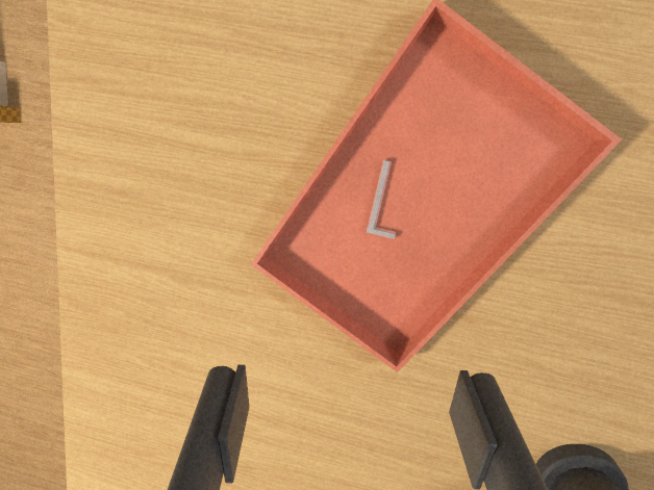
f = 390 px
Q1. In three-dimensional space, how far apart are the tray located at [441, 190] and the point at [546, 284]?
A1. Around 144mm.

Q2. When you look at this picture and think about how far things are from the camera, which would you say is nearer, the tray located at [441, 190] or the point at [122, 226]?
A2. That would be the tray located at [441, 190].

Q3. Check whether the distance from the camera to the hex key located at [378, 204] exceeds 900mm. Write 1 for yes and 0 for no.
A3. 0

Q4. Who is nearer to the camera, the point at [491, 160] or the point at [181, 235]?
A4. The point at [491, 160] is in front.

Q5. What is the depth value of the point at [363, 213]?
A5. Roughly 403mm from the viewpoint.

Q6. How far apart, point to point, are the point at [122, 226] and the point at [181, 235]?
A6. Around 75mm, point to point.

